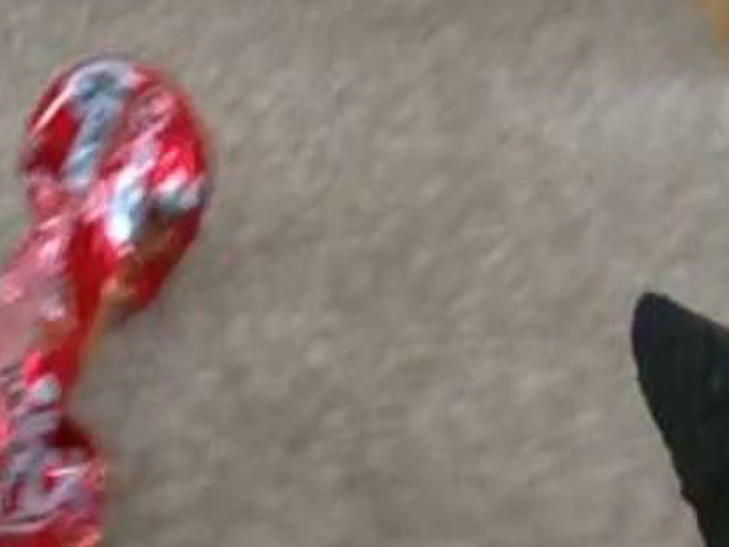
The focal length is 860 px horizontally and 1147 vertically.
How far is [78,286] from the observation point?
0.21m

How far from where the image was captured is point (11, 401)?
0.19 m

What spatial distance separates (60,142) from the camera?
238 millimetres

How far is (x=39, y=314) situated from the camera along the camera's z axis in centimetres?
20.3

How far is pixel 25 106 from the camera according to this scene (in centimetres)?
31.1

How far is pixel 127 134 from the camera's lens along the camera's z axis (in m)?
0.23
